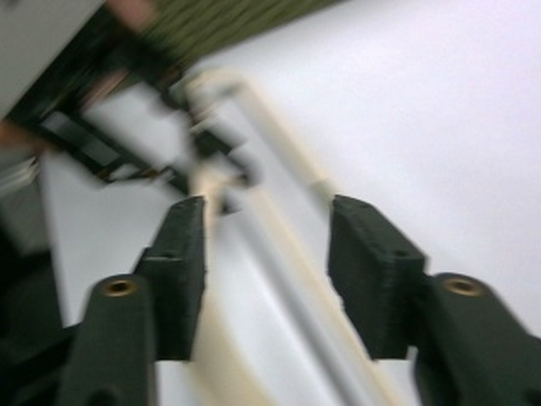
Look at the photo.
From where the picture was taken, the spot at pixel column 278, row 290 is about 19 centimetres away.
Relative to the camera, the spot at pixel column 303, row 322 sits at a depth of 18 centimetres.
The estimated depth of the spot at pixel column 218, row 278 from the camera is 20 centimetres.
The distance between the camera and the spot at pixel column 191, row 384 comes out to 16 centimetres.
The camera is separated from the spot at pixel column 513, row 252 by 19 centimetres.
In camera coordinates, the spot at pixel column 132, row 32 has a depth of 16 centimetres.
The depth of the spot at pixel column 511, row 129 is 24 centimetres.
